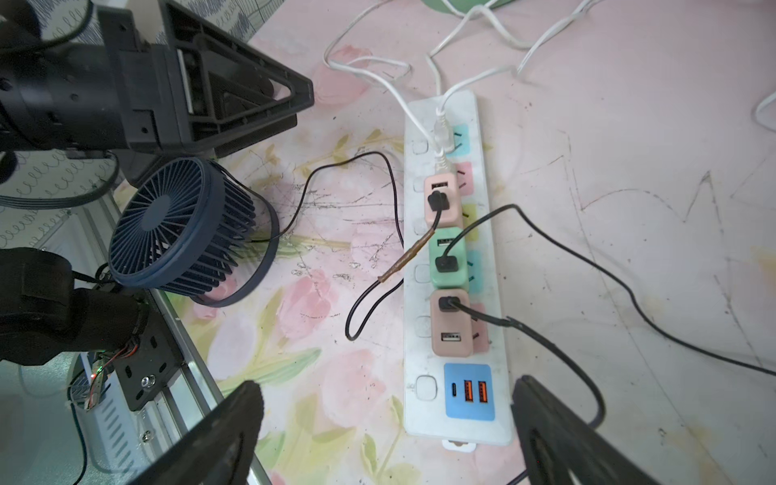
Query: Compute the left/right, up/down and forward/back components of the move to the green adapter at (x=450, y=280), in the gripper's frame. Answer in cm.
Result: You'd move 4.6 centimeters right, 2.5 centimeters down and 10.1 centimeters forward.
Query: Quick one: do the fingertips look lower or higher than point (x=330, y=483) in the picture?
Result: In the picture, the fingertips appear higher than point (x=330, y=483).
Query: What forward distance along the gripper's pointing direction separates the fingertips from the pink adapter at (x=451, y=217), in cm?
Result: Around 13.3 centimeters forward.
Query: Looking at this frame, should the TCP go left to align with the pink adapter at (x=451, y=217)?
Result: no
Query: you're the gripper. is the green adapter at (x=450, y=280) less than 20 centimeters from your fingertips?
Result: yes
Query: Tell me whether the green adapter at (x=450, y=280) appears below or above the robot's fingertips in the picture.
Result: In the picture, the green adapter at (x=450, y=280) is above the robot's fingertips.
